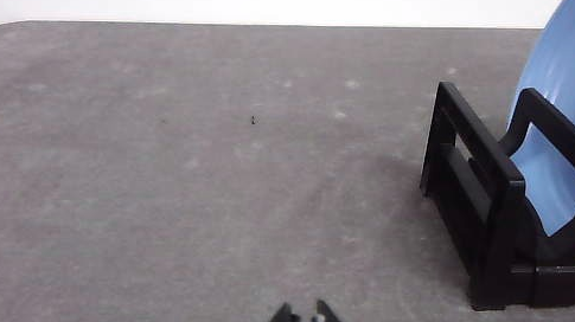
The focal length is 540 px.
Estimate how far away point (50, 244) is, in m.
0.321
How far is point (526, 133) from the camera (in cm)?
33.7
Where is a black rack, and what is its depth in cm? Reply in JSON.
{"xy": [518, 266], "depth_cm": 27.8}
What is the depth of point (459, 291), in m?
0.294
